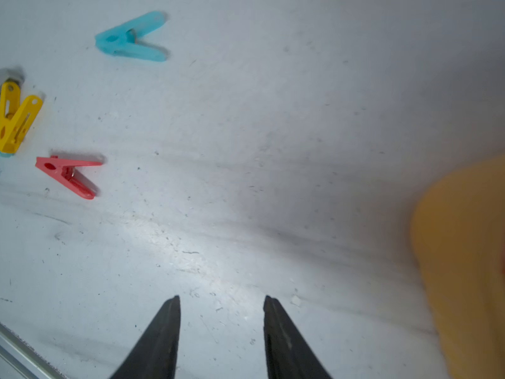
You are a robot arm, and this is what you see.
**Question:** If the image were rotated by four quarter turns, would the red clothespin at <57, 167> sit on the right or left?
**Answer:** left

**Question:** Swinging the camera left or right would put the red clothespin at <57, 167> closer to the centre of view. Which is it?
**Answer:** left

